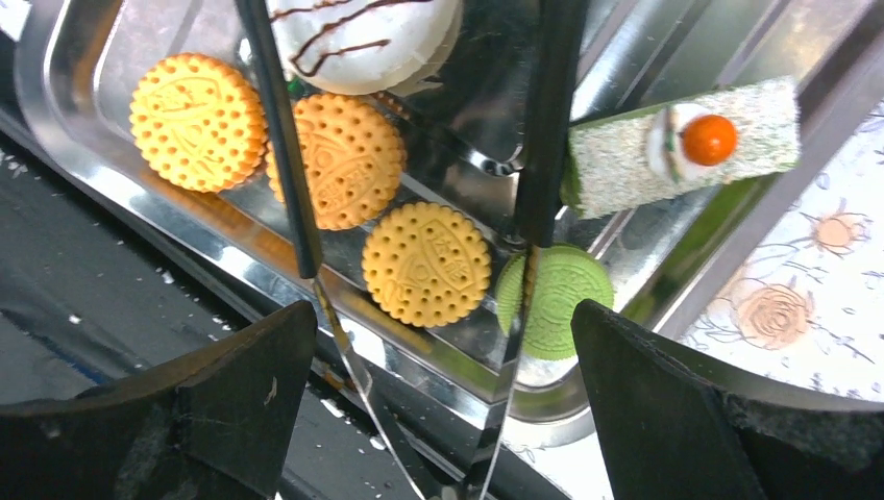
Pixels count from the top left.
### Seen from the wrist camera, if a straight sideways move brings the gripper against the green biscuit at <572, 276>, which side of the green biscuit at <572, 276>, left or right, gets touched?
left

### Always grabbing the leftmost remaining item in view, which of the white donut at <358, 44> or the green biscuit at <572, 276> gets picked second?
the green biscuit

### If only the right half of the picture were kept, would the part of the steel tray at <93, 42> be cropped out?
yes

